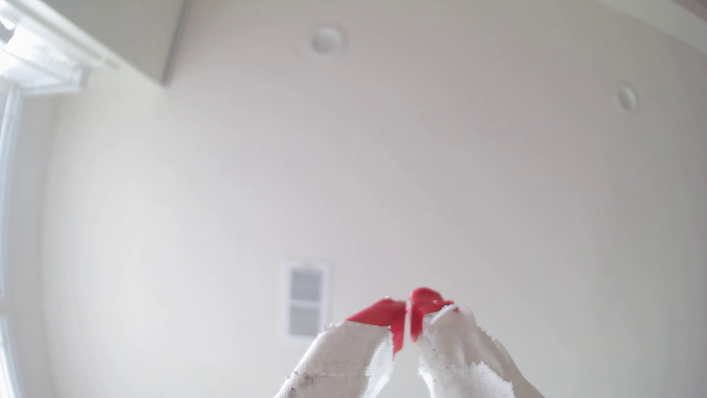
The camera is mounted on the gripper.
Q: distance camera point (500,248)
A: 113.0 centimetres.
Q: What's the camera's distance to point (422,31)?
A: 113.0 centimetres.
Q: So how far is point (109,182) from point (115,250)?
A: 19.2 centimetres.
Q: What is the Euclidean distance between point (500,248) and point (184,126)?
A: 88.9 centimetres.
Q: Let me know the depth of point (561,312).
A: 113.3 centimetres.
